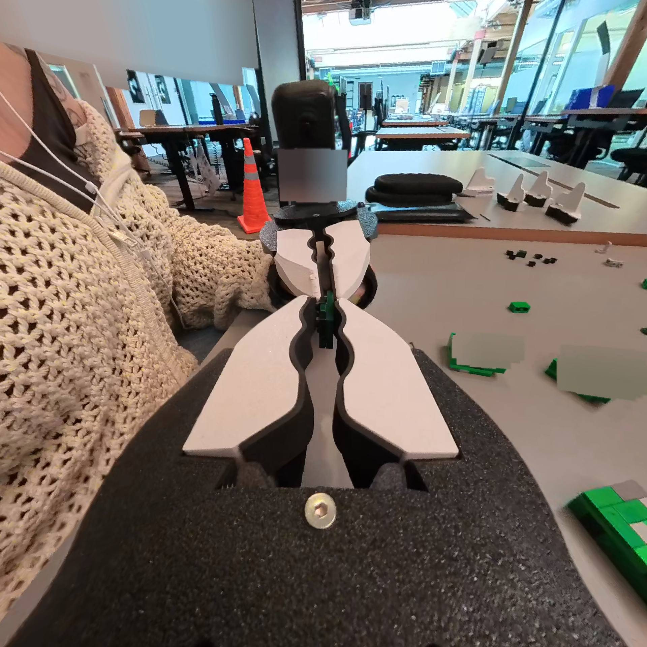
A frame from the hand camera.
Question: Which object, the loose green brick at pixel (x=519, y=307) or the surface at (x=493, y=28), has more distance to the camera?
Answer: the surface at (x=493, y=28)

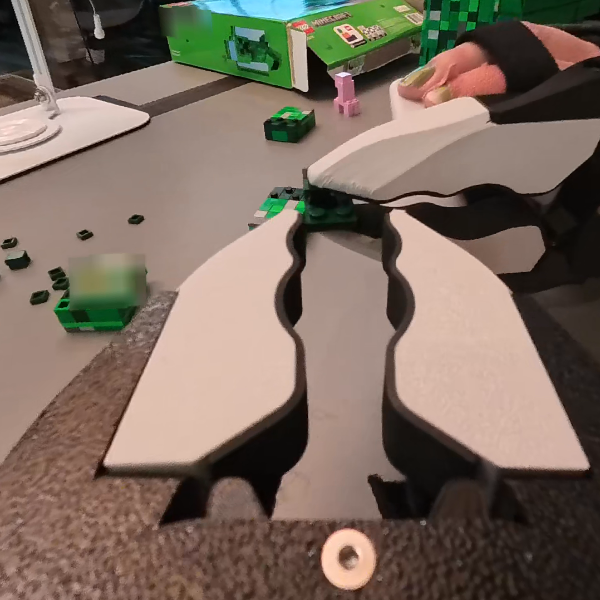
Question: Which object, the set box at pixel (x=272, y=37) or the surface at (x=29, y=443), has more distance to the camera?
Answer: the set box at pixel (x=272, y=37)

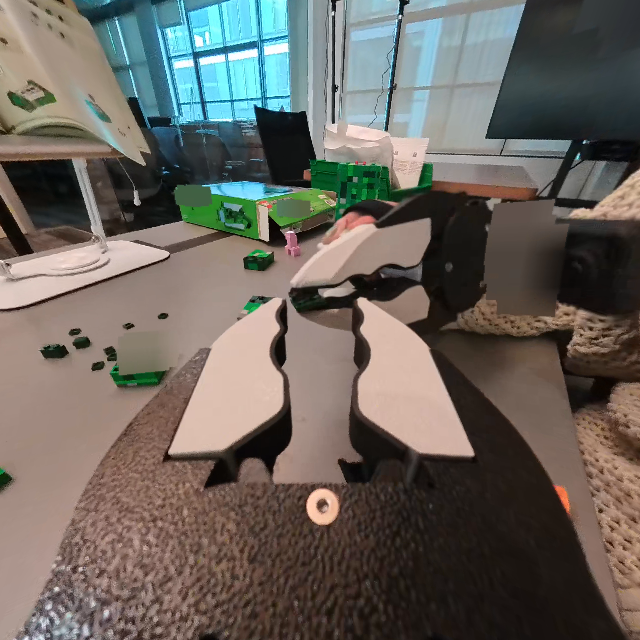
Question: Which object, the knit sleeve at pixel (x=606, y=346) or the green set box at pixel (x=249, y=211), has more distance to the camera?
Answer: the green set box

